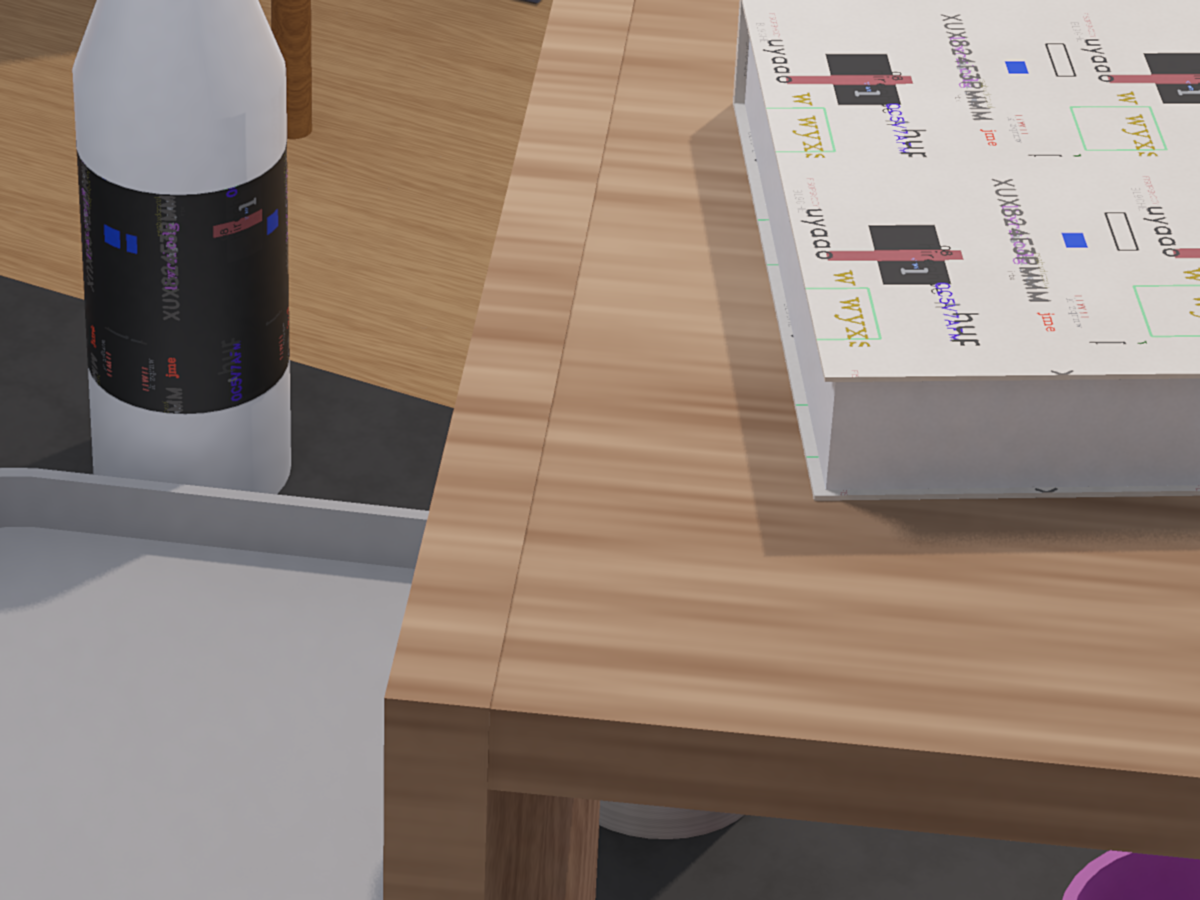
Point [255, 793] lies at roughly 98.5 cm from the camera.
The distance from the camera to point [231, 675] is 102.6 cm.
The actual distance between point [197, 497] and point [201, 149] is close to 11.0 cm.
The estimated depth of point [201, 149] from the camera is 101.4 cm.
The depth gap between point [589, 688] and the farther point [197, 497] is 51.3 cm.
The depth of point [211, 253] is 103.5 cm.
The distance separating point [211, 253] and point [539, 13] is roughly 172.7 cm.
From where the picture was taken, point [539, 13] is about 273.9 cm away.
